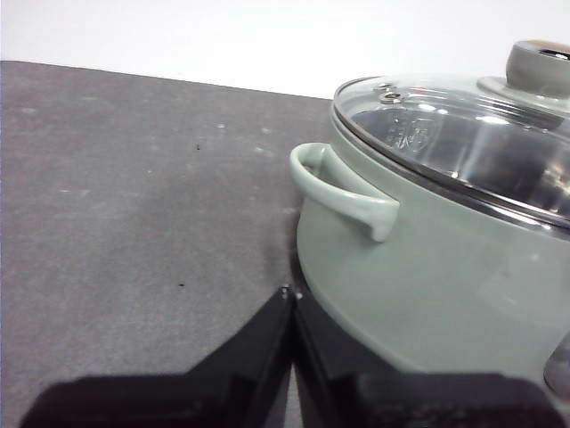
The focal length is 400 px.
Looking through the camera, the desk at (134, 205) is about 369 millimeters away.
Looking at the point at (135, 212) and the point at (4, 246), the one further back is the point at (135, 212).
Of the two, the point at (447, 61) and the point at (529, 332), the farther is the point at (447, 61).
In camera coordinates, the point at (320, 341) has a depth of 91 millimeters.
The camera depth at the point at (169, 320) is 267 millimeters.
The direct distance between the desk at (134, 205) and the point at (4, 246) works out to 103 millimeters.
The point at (216, 177) and the point at (447, 61) sit about 529 millimeters from each other.
The distance from the point at (320, 341) to the point at (169, 320) is 201 millimeters.
